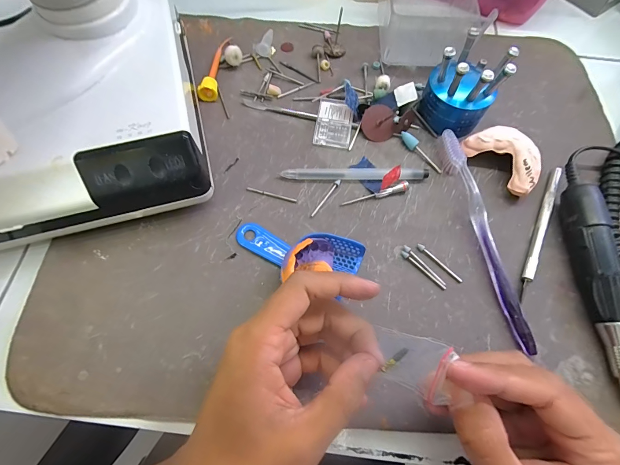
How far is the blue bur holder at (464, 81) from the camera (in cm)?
28.1
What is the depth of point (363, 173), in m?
0.28
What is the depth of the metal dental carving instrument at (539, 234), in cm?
26.6
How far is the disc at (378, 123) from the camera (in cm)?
29.9
